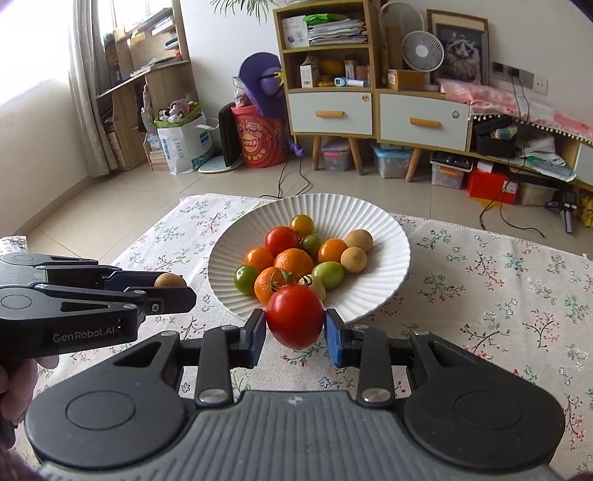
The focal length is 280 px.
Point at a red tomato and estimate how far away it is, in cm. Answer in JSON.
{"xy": [295, 316], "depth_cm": 12.9}
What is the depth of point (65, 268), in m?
0.133
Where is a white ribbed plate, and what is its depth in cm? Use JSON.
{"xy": [374, 225], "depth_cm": 30.0}
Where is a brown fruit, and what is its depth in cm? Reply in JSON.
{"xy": [169, 279], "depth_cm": 17.7}
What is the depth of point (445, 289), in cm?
25.9
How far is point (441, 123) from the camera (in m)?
0.845
